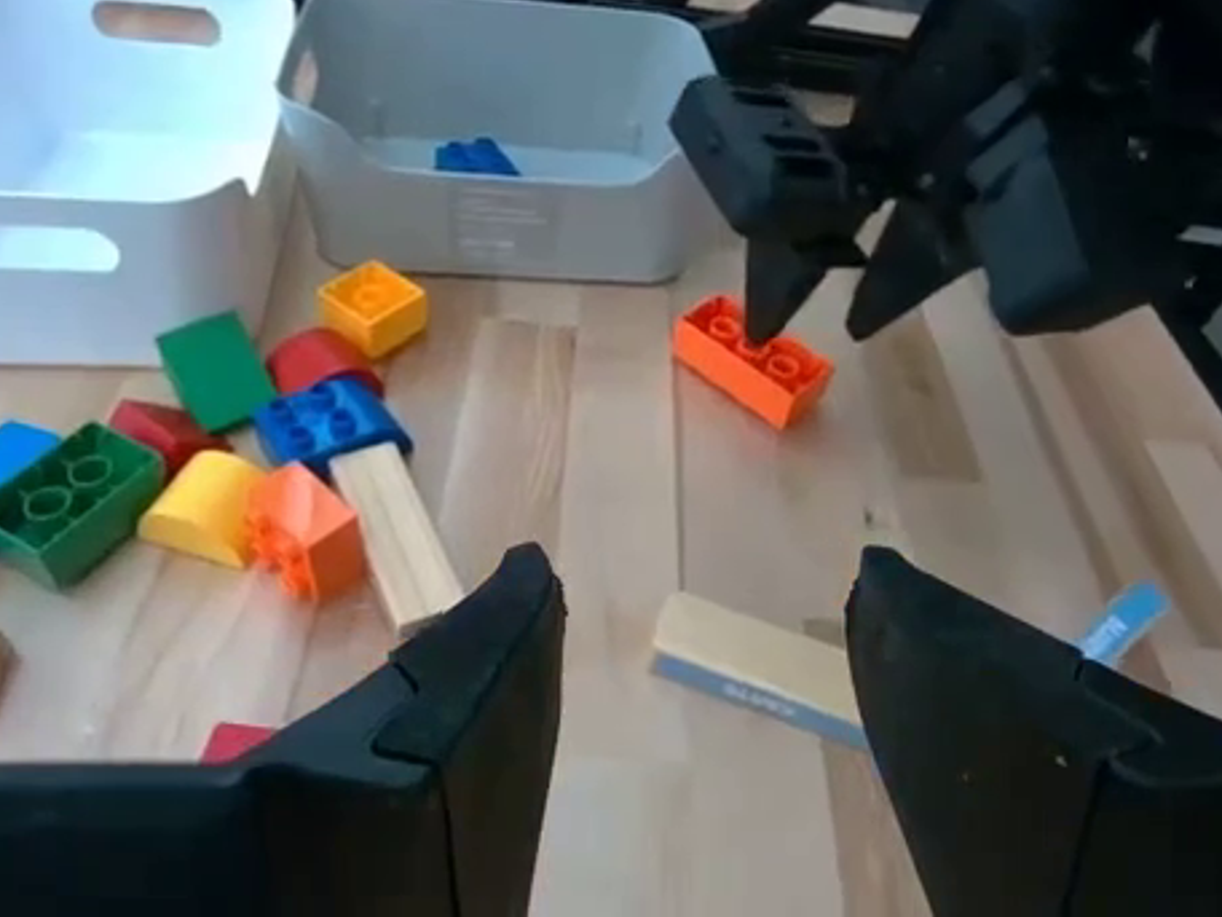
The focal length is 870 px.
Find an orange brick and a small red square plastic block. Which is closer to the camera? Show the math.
Orange brick: pixel (306, 540), depth ≈ 26.5 cm
Small red square plastic block: pixel (770, 376), depth ≈ 36.7 cm
Compare the depths: 26.5 < 36.7
Closer: orange brick
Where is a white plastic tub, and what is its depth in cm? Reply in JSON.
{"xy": [44, 170], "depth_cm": 42.4}
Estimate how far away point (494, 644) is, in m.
0.08
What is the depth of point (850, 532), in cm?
33.7
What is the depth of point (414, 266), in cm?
40.9
